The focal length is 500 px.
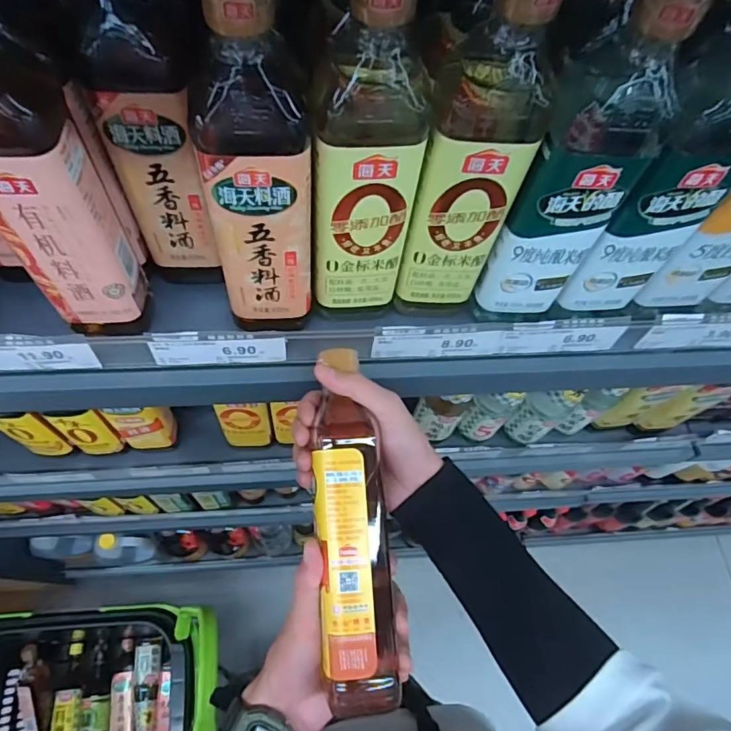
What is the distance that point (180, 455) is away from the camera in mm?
671

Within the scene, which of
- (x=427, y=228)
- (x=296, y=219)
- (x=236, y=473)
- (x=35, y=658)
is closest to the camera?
(x=296, y=219)

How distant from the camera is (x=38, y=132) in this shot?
247 millimetres

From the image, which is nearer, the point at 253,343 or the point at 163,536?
the point at 253,343

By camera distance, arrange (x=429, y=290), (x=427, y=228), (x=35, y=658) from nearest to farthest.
(x=427, y=228) → (x=429, y=290) → (x=35, y=658)

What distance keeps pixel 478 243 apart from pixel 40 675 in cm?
136.3

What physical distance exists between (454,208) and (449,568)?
10.25 inches

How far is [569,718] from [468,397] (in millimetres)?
336

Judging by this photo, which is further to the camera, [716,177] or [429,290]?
[429,290]

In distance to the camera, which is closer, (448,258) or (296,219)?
(296,219)

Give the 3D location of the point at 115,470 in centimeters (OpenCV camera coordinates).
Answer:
(-33.1, 13.9, 64.0)

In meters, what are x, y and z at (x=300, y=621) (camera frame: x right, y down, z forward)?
(-0.044, 0.171, 0.323)

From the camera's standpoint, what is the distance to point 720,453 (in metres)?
0.890

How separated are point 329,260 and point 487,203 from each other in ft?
0.361

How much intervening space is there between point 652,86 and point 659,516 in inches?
47.61

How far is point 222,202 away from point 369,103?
96mm

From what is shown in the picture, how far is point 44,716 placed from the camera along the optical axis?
107.2 centimetres

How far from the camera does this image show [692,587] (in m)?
1.506

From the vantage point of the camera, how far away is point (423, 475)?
1.186 ft

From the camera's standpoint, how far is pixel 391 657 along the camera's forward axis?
1.056ft

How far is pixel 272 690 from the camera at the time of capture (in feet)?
1.071

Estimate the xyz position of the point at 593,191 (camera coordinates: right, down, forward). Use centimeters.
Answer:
(13.4, -10.2, 31.2)

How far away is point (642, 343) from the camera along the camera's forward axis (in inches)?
16.78
